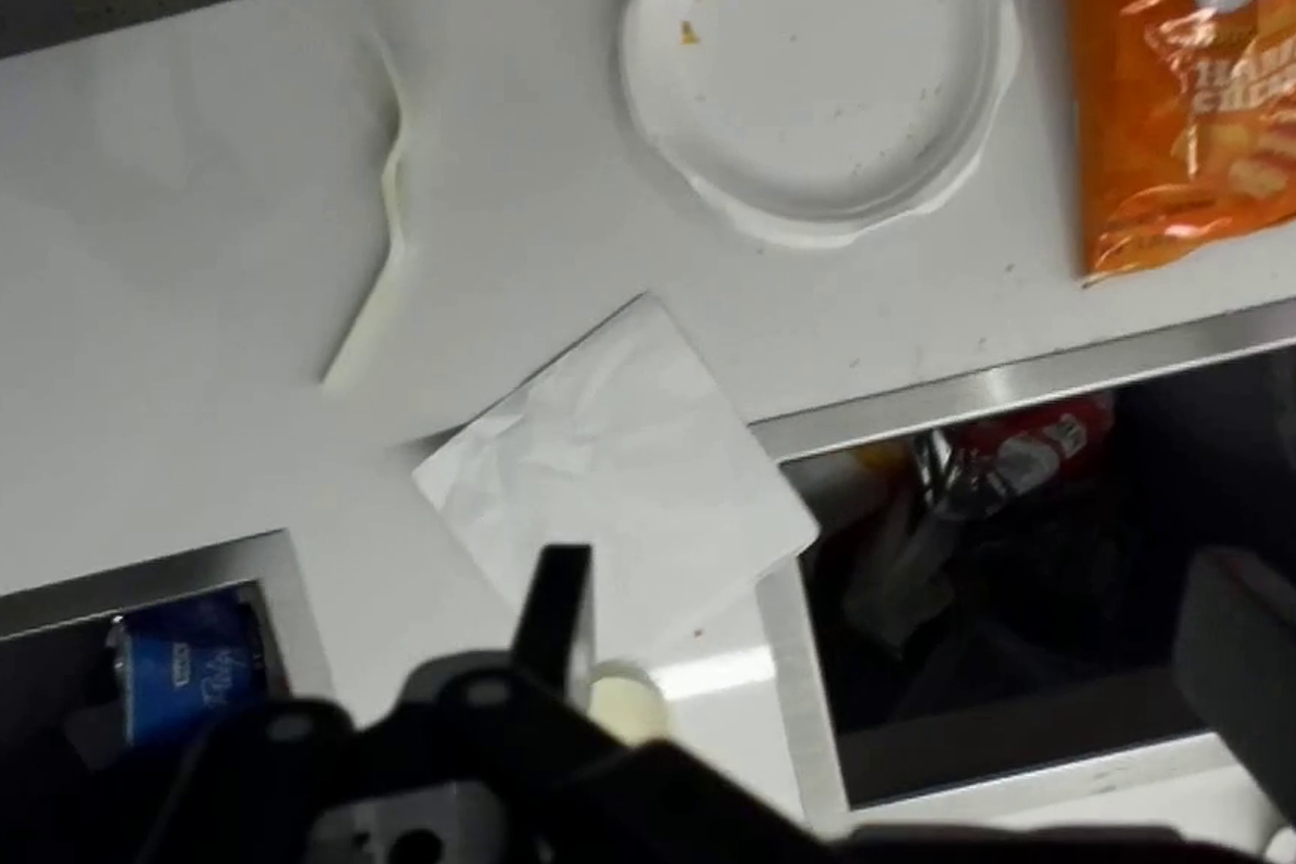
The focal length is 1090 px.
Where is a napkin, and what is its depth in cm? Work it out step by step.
Location: (626, 458)
Endpoints: (528, 382), (719, 639)
Span in pixels = sqrt((719 - 528)^2 + (639 - 382)^2) = 320 px
Real span: about 13.1 cm
Distance from the camera = focal length * real span / span in pixels = 1090 * 13.1 / 320 = 44.6 cm
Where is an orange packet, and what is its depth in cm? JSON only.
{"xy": [1252, 102], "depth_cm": 37.5}
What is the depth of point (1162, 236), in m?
0.409
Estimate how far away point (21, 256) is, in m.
0.428
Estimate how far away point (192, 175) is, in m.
0.423
